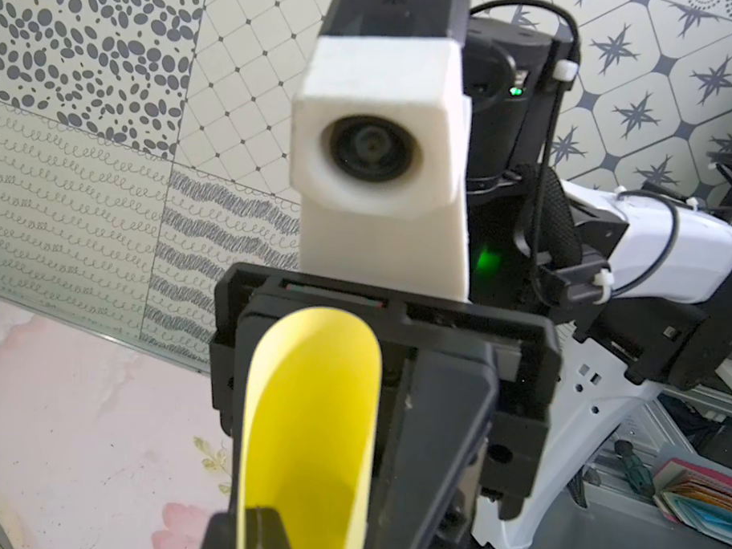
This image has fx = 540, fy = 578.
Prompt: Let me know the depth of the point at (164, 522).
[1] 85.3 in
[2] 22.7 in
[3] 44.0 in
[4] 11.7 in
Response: 2

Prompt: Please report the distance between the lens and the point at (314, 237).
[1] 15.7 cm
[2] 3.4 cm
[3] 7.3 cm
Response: 1

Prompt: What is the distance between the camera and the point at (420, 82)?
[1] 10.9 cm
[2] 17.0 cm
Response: 1

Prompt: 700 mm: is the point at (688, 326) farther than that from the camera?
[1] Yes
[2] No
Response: 2

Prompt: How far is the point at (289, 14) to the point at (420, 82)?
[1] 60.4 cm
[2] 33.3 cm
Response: 1

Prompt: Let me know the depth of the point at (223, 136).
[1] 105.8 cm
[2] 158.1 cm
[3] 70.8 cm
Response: 3

